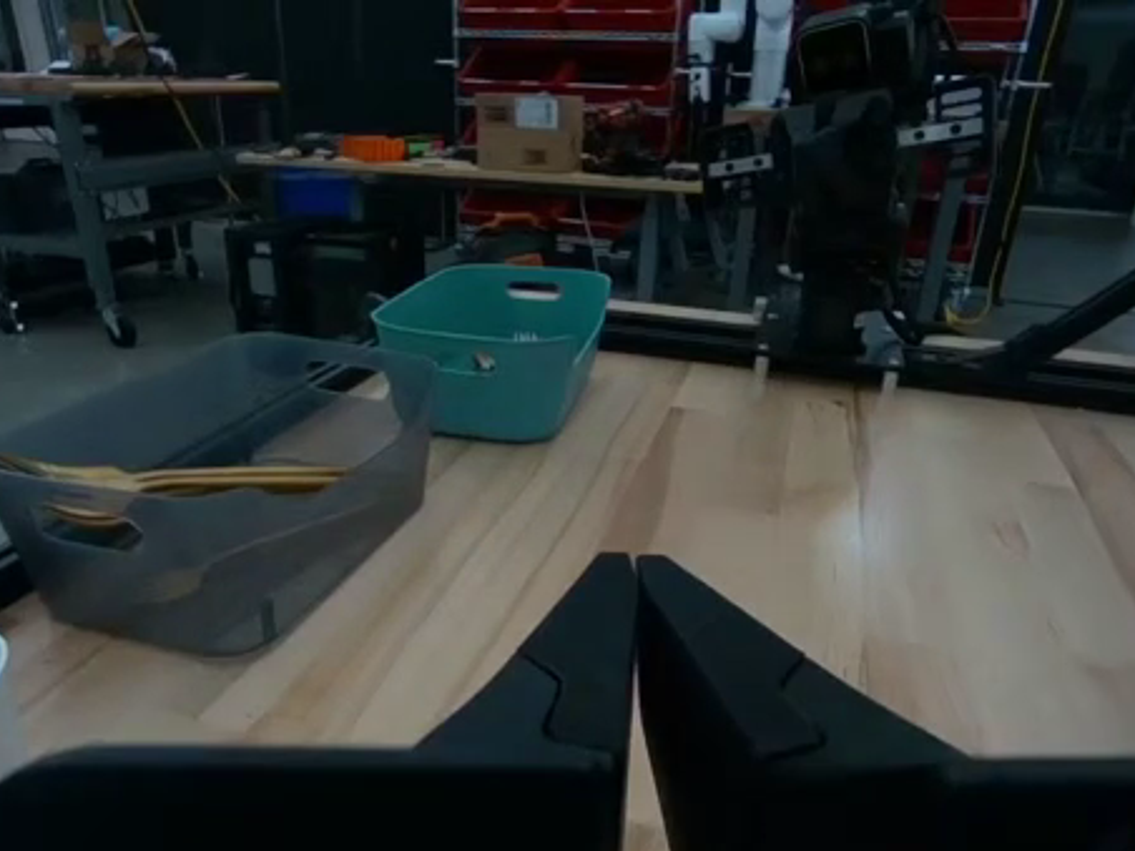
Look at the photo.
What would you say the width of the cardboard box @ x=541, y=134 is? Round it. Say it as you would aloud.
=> twenty-four centimetres
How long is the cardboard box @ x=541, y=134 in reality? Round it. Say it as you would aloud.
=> thirty-six centimetres
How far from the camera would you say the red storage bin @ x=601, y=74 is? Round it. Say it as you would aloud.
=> three hundred seventy centimetres
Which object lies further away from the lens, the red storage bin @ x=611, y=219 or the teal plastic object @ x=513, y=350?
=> the red storage bin
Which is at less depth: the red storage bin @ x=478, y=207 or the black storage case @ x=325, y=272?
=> the black storage case
